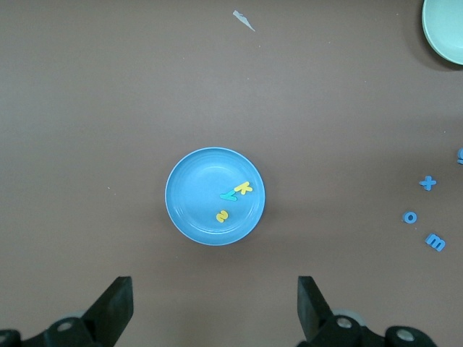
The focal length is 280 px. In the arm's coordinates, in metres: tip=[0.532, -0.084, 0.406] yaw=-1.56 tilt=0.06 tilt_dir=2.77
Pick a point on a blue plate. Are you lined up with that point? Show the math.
Blue plate: pixel (203, 181)
Where the gripper would land: (233, 178)
Offset right in the picture ≈ -0.060 m
Offset up in the picture ≈ -0.004 m
Picture right, in the arm's axes = (cos(yaw), sin(yaw)) = (cos(-1.56), sin(-1.56)) = (0.011, -1.000)
Picture up, in the arm's axes = (-sin(yaw), cos(yaw)) = (1.000, 0.011)
Move = offset right · picture right + offset up · picture up = -0.060 · (0.011, -1.000) + (-0.004) · (1.000, 0.011) = (-0.005, 0.060) m
Target = tip + move = (0.532, -0.084) + (-0.005, 0.060) = (0.527, -0.024) m
Length of the move = √((-0.005)² + 0.060²) = 0.060 m
Lined up (within 0.02 m)? 0.060 ≥ 0.02, so no
